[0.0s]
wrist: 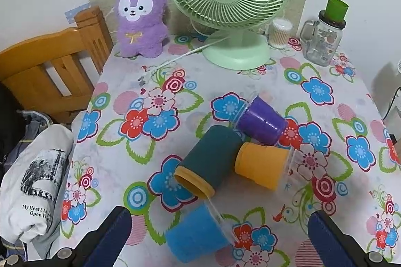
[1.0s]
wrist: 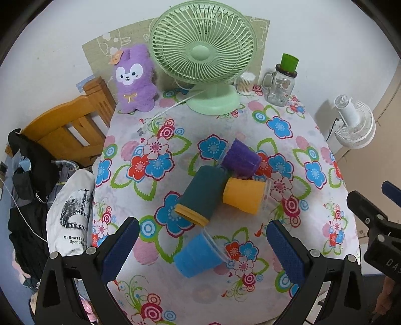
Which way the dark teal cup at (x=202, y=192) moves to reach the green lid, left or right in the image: right.
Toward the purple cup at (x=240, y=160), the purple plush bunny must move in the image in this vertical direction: down.
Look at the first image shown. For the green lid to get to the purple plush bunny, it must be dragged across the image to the left.
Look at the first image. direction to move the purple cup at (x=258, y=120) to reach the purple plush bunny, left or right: left
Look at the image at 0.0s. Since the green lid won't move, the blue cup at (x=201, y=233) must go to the right in the image to meet it.
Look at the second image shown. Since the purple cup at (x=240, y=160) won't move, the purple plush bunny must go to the right in the image to meet it.
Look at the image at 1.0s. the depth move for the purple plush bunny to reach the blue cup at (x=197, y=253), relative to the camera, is closer
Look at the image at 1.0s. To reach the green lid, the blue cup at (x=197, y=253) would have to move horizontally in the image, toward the right.
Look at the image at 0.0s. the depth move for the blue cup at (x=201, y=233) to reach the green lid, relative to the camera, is farther
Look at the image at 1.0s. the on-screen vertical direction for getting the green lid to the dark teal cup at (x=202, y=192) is down
